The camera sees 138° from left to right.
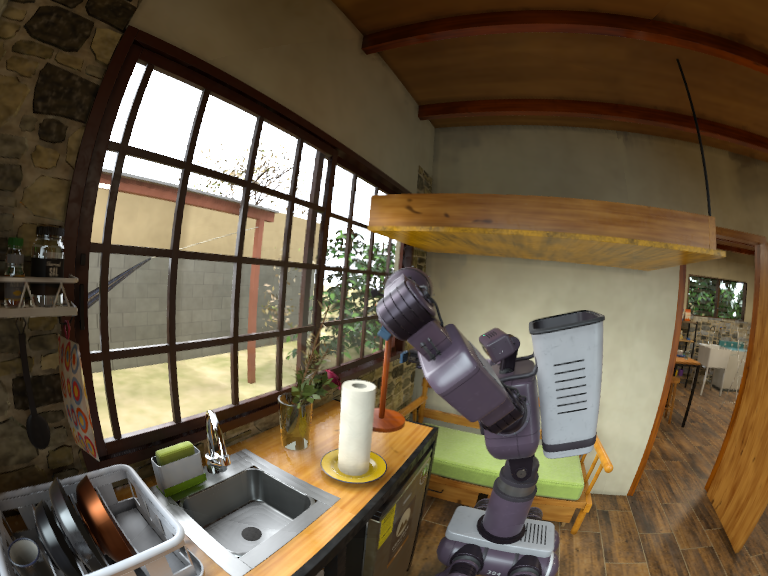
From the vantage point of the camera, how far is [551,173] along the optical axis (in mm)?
1959

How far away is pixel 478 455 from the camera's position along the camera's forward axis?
5.894 feet

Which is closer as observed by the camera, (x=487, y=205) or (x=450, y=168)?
(x=487, y=205)

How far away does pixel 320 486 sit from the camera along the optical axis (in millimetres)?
745

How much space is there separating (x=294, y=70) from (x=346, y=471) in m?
1.354

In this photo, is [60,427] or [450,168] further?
[450,168]

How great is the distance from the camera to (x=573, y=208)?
1.115 meters

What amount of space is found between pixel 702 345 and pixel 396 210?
619.1 cm

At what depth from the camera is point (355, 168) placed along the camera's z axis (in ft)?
4.787

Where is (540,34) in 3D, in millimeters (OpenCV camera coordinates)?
(755, -1223, 1060)

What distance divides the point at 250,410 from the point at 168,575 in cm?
67.9

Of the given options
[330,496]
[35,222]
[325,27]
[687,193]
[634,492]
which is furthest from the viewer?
[634,492]

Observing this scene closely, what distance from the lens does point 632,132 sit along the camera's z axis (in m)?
1.647

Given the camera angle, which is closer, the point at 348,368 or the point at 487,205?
the point at 487,205

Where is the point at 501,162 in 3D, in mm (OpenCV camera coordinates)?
(868, -927, 2121)

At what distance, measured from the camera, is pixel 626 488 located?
5.266 feet

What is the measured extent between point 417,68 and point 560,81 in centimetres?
85.8

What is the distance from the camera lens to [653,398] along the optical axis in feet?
5.227

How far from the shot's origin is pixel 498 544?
833 mm

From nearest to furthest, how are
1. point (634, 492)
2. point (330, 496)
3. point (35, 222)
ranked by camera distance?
point (35, 222), point (330, 496), point (634, 492)

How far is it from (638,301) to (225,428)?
240.9cm

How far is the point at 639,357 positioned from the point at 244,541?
2.391 metres

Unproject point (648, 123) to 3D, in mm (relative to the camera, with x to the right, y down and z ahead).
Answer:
(1687, -1049, 1339)
